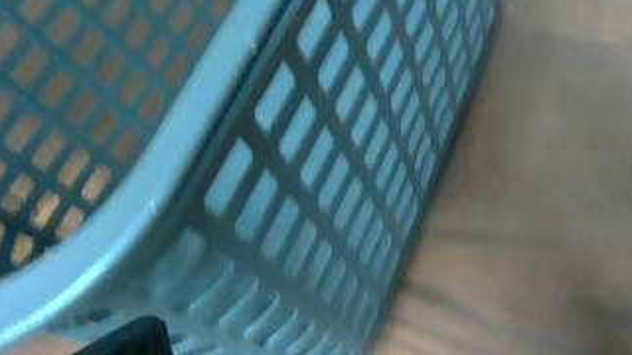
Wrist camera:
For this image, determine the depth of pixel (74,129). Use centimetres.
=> 48.2
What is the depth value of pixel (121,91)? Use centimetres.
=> 50.9
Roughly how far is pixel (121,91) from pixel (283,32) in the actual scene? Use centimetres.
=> 31.1
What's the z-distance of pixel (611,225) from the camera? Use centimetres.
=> 40.4
